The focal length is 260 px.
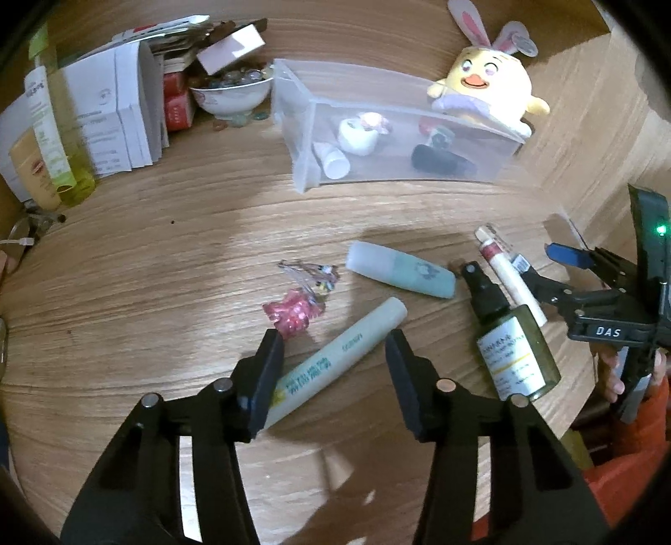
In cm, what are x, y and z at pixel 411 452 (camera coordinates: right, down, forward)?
(3.9, 9.2, 10.3)

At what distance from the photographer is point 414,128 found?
17.4 centimetres

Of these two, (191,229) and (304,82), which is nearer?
(191,229)

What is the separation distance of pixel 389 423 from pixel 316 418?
0.121 ft

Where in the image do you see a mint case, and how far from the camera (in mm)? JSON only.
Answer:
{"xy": [400, 270], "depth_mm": 151}

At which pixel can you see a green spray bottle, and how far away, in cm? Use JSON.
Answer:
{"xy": [509, 344], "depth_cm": 10.8}

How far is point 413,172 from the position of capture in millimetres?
223

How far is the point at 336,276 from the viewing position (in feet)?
0.514

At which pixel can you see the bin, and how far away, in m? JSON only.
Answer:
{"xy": [394, 138], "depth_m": 0.180}

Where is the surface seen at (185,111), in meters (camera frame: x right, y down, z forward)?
(-0.160, -0.172, 0.203)

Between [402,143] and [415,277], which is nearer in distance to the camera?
[415,277]

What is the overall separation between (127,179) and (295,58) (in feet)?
0.909

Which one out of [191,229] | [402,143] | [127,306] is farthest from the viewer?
[402,143]

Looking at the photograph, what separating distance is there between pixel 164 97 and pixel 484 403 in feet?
1.112

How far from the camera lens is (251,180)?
7.79 inches

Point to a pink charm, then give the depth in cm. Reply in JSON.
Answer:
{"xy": [294, 314], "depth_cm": 13.8}

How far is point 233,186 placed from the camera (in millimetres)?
191

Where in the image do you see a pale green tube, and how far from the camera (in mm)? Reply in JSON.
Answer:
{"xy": [335, 364], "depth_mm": 113}

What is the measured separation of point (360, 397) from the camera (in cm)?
11.8

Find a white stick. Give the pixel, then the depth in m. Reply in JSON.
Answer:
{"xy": [509, 275], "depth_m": 0.169}

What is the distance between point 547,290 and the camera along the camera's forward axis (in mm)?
149

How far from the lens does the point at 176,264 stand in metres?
0.143

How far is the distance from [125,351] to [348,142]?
202 mm
